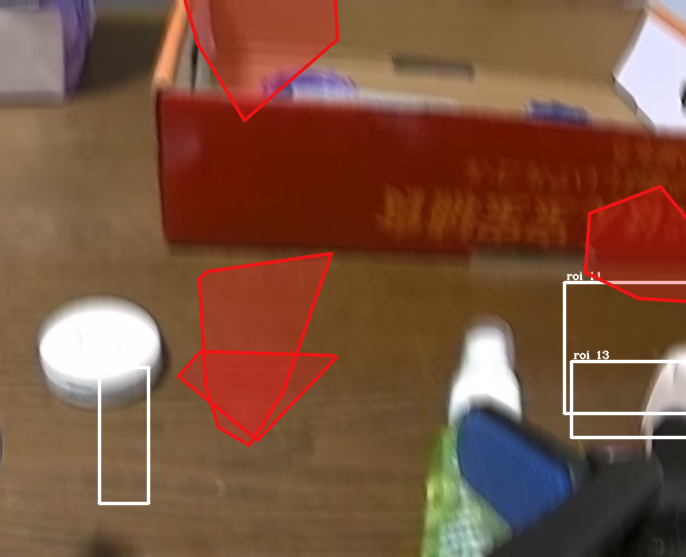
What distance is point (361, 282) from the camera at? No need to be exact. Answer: 290 millimetres
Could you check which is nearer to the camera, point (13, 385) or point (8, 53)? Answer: Point (13, 385)
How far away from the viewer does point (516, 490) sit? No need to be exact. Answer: 120 millimetres
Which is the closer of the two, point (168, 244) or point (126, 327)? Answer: Point (126, 327)
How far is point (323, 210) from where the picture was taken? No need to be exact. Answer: 286 millimetres
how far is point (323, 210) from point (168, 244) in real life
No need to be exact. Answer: 66 millimetres
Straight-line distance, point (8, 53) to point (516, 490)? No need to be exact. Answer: 374 millimetres
